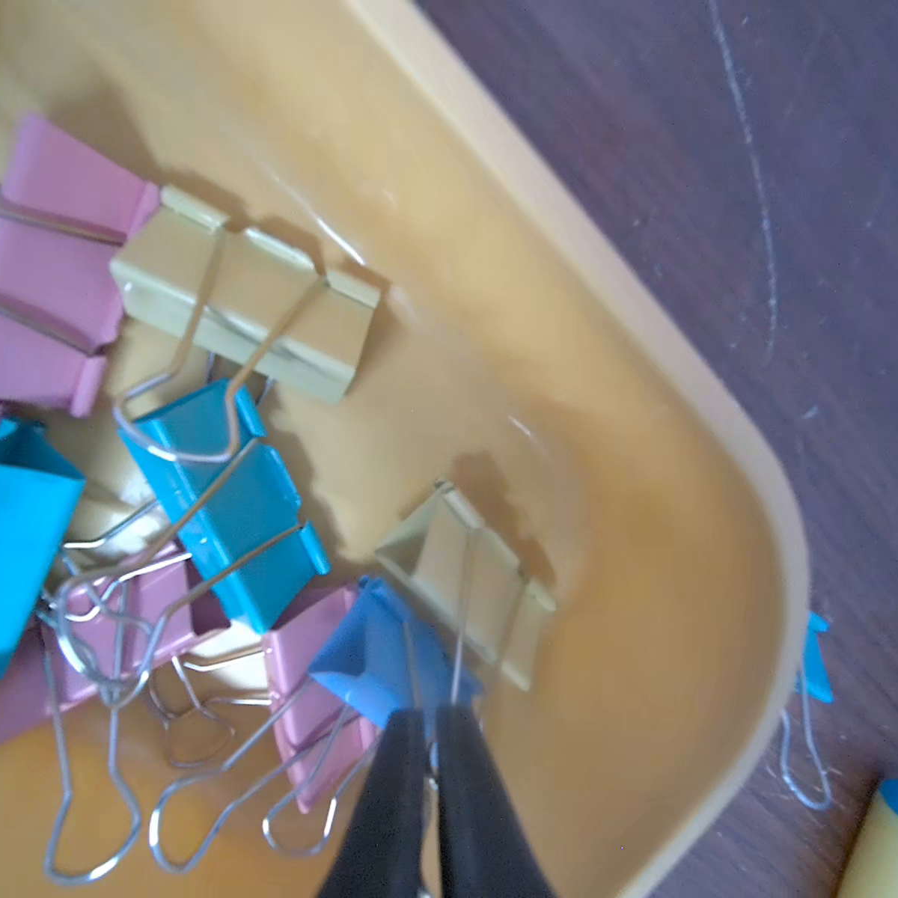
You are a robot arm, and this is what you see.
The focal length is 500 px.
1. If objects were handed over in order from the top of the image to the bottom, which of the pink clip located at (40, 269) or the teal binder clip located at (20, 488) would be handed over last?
the teal binder clip
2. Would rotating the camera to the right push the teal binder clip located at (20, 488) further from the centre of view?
yes
